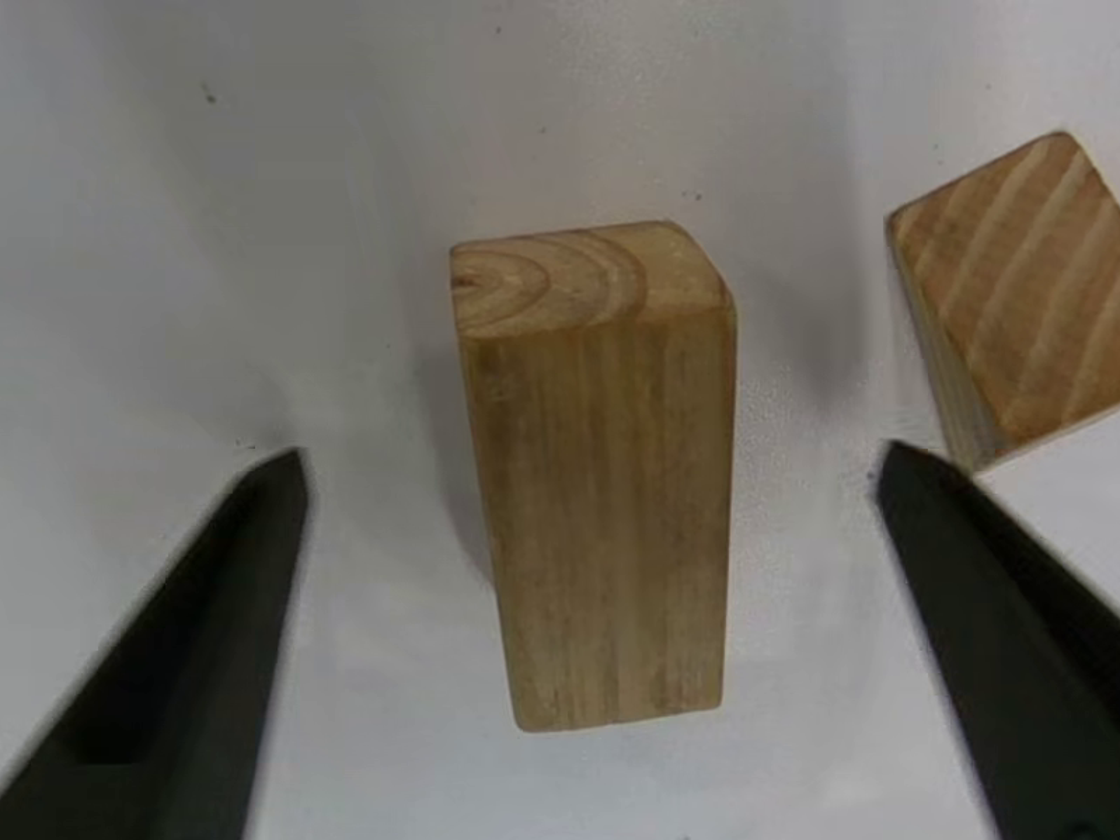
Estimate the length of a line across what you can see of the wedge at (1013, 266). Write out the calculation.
Real size ≈ 3.4 cm
Endpoints: (968, 172), (1088, 421)
Size in pixels = √((1088 - 968)² + (421 - 172)²) = 276 px
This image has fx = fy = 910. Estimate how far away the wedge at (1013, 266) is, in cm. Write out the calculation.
Distance = focal length × real size / size in pixels = 910 × 3.4 / 276 = 11.2 cm
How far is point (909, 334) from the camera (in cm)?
12.9
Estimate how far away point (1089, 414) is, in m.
0.109
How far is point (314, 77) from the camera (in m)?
0.103
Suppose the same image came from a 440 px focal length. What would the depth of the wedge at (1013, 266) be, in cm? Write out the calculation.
Distance = focal length × real size / size in pixels = 440 × 3.4 / 276 = 5.4 cm
